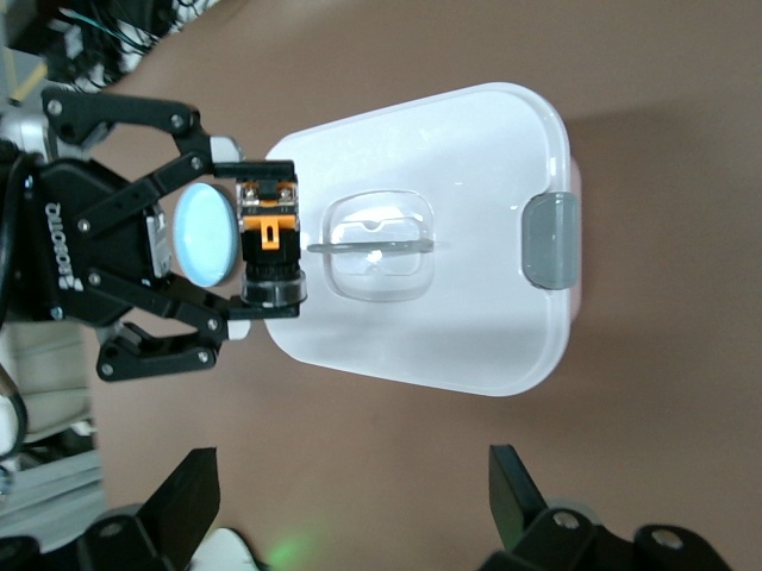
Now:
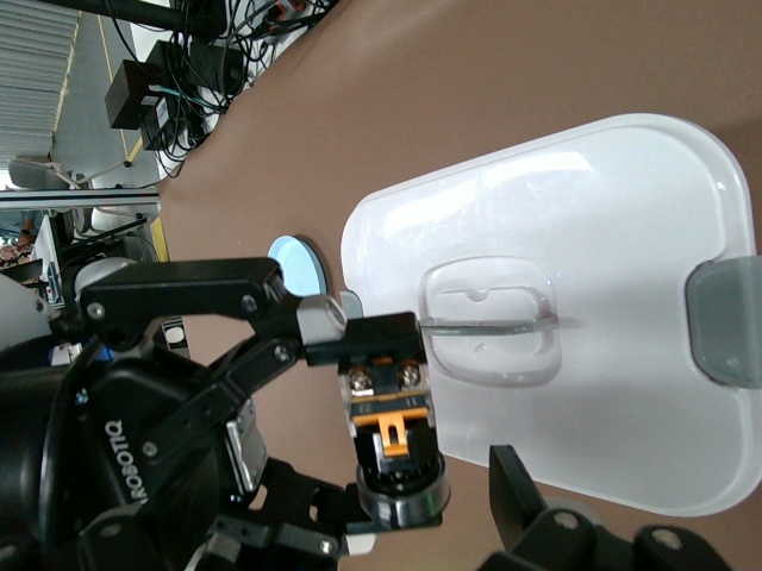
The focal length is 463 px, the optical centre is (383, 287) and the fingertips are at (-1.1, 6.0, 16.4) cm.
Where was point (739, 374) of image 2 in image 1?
[550, 278]
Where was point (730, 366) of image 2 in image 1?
[545, 273]
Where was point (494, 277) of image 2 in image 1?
[388, 209]
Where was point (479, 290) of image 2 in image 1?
[374, 221]
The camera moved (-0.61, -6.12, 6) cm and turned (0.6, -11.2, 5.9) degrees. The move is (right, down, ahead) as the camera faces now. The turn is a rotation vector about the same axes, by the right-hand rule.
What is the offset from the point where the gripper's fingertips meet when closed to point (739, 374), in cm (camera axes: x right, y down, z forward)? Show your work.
Same point in image 1: (550, 278)
Lens distortion: small
With the camera's turn undone = (550, 278) rotated by (-0.6, 11.2, -5.9) degrees = (659, 258)
Parallax in y = 258 - 374 = -116 px
Pixels from centre = 258 - 287 = -29 px
Depth = (focal length * move down - pixels from centre * move ahead) / parallax = (463 * (-6.12) - (-29) * 6) / (-116) = (-2833.56 - (-174)) / (-116) = -2659.56 / (-116) = 22.9 cm
Right of the camera: about 17.9 cm
Down from the camera: about 4.4 cm
From the fingertips = (right, down, depth) - fingertips = (17.9, 4.4, 22.9) - (-1.1, 6.0, 16.4) = (19.0, -1.6, 6.5) cm
Is that point where the fingertips would close? no
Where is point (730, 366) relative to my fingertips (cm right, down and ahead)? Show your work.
Same point in image 1: (545, 273)
Lens distortion: small
With the camera's turn undone = (545, 273) rotated by (-0.6, 11.2, -5.9) degrees = (653, 254)
Parallax in y = 254 - 366 = -112 px
Pixels from centre = 254 - 287 = -33 px
Depth = (focal length * move down - pixels from centre * move ahead) / parallax = (463 * (-6.12) - (-33) * 6) / (-112) = (-2833.56 - (-198)) / (-112) = -2635.56 / (-112) = 23.5 cm
Right of the camera: about 17.9 cm
Down from the camera: about 4.1 cm
From the fingertips = (right, down, depth) - fingertips = (17.9, 4.1, 23.5) - (-1.1, 6.0, 16.4) = (19.0, -1.9, 7.1) cm
Is that point where the fingertips would close? no
